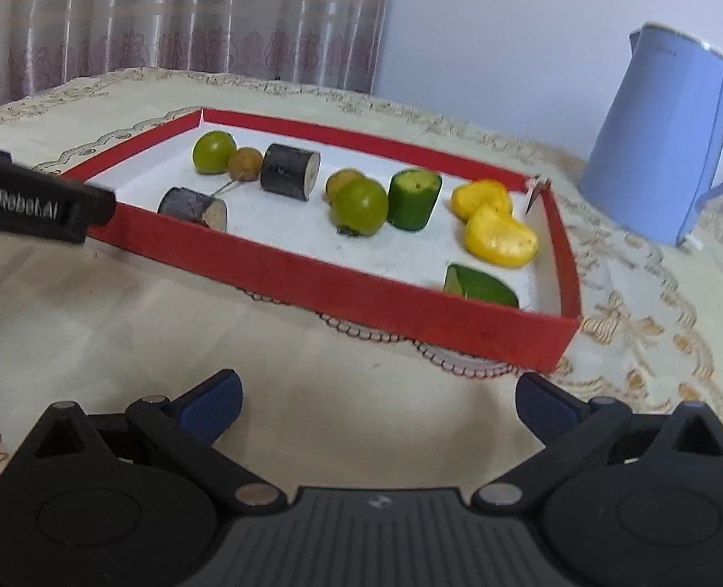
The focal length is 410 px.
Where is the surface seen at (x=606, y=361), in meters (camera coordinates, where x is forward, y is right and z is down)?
(0.200, 0.135, 0.039)

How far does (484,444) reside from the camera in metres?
0.154

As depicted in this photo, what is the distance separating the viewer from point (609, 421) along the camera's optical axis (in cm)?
7.4

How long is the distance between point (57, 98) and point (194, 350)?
62.9 cm

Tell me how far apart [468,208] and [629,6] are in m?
1.069

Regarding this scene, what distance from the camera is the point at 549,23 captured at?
896 millimetres

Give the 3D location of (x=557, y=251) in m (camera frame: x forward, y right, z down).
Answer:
(0.238, 0.122, -0.026)

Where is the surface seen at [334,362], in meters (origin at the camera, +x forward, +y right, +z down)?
(0.180, -0.012, 0.030)

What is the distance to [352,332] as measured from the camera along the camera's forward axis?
0.639 feet

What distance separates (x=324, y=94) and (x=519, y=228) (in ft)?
1.465

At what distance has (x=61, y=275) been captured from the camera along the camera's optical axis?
0.187 m

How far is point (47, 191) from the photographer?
0.307 feet

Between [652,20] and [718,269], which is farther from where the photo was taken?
[652,20]

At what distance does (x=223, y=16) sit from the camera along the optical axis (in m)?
0.853

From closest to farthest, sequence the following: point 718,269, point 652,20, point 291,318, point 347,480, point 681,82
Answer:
point 347,480, point 291,318, point 681,82, point 718,269, point 652,20

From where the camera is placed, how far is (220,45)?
0.904 m

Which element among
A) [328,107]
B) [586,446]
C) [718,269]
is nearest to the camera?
[586,446]

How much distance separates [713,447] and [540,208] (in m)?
0.265

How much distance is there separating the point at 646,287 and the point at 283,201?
28.7cm

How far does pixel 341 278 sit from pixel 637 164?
1.177ft

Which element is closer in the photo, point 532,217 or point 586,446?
point 586,446

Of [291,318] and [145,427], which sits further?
[291,318]

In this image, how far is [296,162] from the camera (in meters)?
0.267
